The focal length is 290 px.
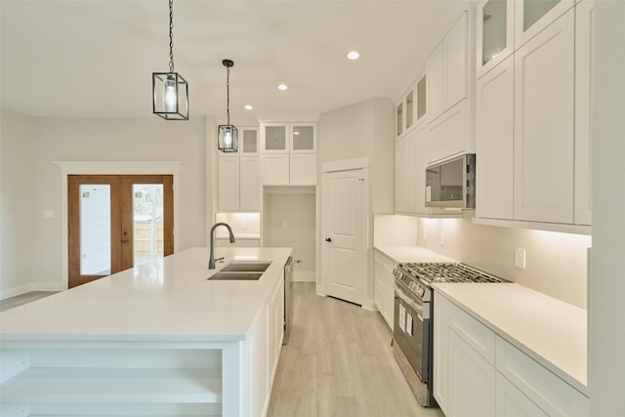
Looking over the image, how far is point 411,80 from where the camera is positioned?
132 inches

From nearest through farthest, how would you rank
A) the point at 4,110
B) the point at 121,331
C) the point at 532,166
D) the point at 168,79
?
the point at 121,331
the point at 532,166
the point at 168,79
the point at 4,110

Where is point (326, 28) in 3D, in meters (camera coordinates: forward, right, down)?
(2.52, 0.12, -1.58)

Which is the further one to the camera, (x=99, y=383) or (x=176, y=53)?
(x=176, y=53)

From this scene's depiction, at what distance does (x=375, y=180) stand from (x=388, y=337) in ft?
6.62

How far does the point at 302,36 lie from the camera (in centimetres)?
264

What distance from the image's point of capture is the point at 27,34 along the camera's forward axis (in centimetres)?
262

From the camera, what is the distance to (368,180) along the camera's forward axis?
403 centimetres

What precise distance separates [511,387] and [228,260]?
7.53 feet

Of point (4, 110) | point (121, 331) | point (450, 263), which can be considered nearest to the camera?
point (121, 331)

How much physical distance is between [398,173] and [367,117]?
3.15 ft

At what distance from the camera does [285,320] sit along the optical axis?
3.02m

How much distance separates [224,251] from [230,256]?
35 cm

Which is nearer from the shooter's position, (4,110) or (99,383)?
(99,383)

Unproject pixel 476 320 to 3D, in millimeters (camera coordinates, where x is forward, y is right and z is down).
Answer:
(1503, 859, 590)

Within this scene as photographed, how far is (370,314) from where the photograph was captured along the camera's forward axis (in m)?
3.86

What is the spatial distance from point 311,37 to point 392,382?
10.2ft

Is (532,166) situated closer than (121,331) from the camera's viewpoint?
No

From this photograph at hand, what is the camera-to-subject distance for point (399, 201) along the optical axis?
3.77 metres

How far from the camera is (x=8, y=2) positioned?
2.20 m

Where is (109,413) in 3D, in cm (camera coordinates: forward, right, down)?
(129, -92, 93)

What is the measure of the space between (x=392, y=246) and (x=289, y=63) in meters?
2.65

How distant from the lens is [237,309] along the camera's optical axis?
142cm
